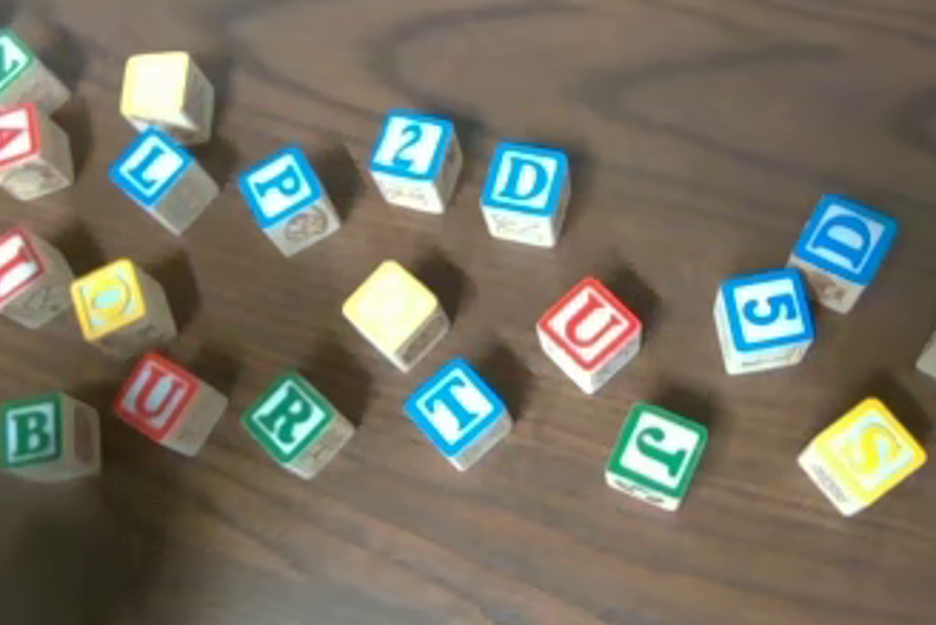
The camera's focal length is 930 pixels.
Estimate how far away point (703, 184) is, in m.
0.399
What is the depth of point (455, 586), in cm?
37.7
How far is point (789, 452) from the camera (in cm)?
36.7
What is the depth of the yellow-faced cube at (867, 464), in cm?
32.8
